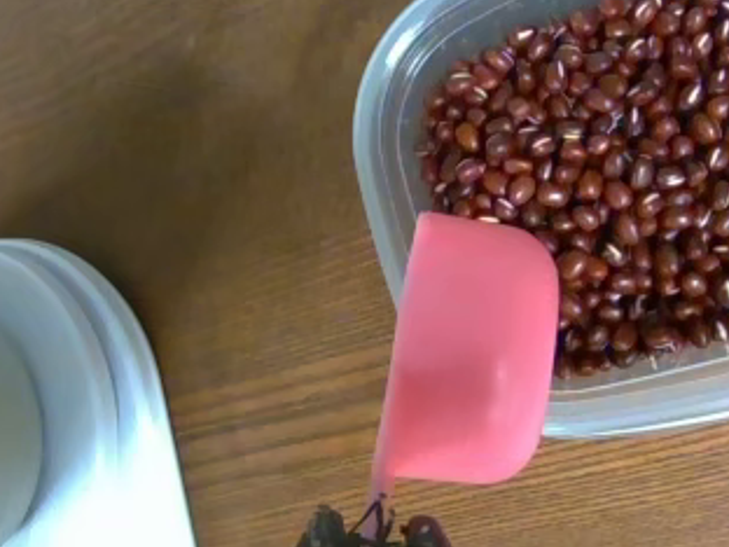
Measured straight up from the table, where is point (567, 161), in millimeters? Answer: 55 mm
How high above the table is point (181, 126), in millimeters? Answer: 0 mm
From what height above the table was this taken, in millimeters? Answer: 249 mm
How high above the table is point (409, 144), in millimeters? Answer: 62 mm
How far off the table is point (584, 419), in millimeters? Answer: 74 mm
